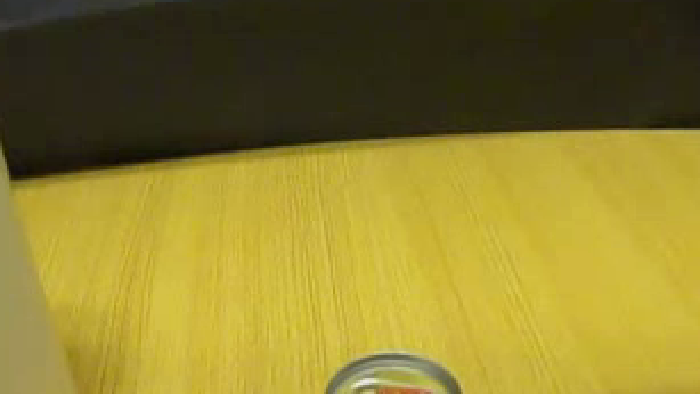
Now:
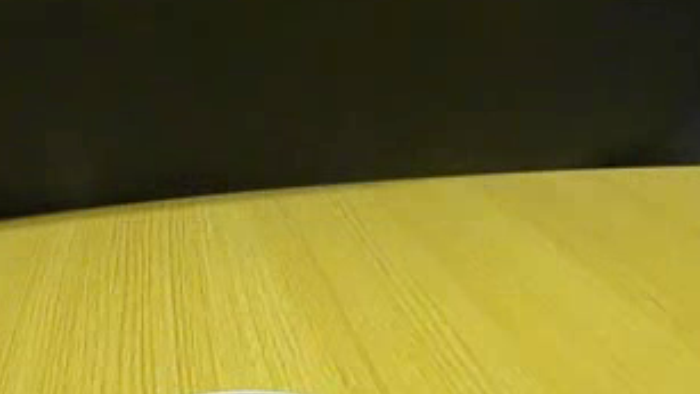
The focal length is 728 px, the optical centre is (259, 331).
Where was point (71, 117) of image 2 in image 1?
[247, 90]
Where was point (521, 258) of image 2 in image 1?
[575, 217]
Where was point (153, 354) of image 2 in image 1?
[316, 279]
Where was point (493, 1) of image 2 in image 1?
[578, 3]
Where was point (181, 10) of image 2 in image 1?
[332, 14]
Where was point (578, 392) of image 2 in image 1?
[586, 327]
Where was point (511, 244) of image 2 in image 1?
[571, 204]
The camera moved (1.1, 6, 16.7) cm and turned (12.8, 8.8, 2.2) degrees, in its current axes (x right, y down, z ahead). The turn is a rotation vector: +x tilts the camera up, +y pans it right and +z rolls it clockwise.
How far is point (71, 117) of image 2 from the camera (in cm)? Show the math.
In image 1: (247, 90)
Lens distortion: too large to triangulate
Depth by eye ≈ 42.2 cm
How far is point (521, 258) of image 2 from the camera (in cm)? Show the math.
In image 1: (575, 217)
Lens distortion: too large to triangulate
Depth by eye ≈ 38.3 cm
